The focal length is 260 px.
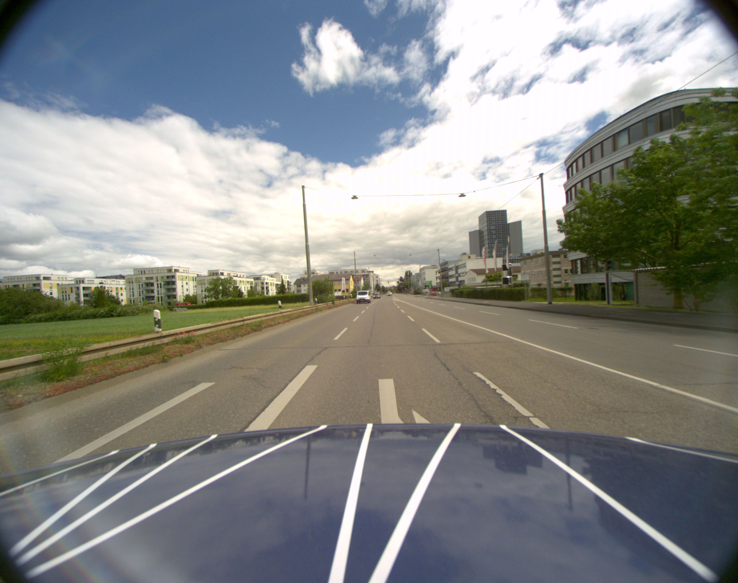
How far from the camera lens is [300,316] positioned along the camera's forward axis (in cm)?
1608

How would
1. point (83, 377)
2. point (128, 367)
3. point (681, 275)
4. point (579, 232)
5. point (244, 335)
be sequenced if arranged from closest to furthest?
point (83, 377)
point (128, 367)
point (244, 335)
point (681, 275)
point (579, 232)

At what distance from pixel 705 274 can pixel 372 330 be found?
1577 cm

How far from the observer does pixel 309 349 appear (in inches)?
314

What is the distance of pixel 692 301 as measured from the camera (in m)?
14.1

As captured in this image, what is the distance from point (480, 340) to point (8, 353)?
104 ft

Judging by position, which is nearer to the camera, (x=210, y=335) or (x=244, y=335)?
(x=210, y=335)

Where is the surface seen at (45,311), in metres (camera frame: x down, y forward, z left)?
(4.42, 68.58, 85.85)

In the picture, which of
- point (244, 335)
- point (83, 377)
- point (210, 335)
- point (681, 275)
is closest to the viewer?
point (83, 377)

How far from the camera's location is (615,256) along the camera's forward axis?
640 inches

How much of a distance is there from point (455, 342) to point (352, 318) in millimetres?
9226

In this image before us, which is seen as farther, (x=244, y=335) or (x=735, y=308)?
(x=735, y=308)

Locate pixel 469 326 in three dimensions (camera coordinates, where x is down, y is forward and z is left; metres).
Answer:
(1.45, 11.70, -4.46)

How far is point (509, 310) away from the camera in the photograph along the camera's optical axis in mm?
19539

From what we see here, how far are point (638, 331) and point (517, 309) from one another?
10315 mm

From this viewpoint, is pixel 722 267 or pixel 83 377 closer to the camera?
pixel 83 377

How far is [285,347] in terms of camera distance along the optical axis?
27.0 feet

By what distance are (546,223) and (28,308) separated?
11007 centimetres

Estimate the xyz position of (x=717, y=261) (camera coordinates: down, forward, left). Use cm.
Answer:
(-147, 1157, -1549)

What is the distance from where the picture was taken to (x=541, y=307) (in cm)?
1884

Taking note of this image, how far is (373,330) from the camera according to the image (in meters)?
11.5

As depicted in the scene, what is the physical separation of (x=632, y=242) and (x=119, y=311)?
298 feet

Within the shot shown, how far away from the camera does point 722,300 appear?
1132 cm
